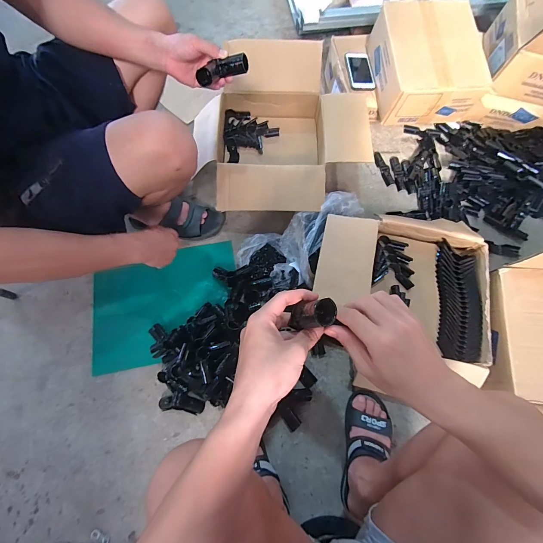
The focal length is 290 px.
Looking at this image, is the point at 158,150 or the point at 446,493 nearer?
the point at 446,493

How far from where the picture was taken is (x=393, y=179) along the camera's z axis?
959 millimetres

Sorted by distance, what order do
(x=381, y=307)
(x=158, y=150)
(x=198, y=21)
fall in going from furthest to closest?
(x=198, y=21) > (x=158, y=150) > (x=381, y=307)

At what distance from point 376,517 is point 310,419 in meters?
0.258

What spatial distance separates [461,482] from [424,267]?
19.95 inches

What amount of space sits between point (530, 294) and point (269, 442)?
69.5 cm

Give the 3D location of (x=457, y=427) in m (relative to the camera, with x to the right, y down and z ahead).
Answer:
(0.185, 0.155, 0.293)

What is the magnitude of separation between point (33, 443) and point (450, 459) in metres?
0.874

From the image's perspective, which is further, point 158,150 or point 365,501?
point 365,501

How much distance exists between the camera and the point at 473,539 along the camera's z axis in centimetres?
35.3

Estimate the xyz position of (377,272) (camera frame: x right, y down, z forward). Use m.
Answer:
(0.270, 0.003, 0.743)

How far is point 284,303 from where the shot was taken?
0.345m

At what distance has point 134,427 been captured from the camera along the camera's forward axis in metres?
0.709

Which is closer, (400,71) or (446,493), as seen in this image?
(446,493)

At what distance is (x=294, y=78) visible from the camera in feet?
2.992

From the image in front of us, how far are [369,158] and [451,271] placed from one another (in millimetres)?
374

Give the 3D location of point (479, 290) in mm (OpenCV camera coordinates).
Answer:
(515, 46, 724)

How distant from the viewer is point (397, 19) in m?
0.840

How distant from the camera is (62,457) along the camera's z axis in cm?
68.2

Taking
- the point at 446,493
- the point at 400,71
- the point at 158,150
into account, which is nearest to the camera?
the point at 446,493

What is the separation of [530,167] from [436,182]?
273 millimetres

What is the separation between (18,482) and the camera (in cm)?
66.9

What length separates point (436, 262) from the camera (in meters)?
0.770
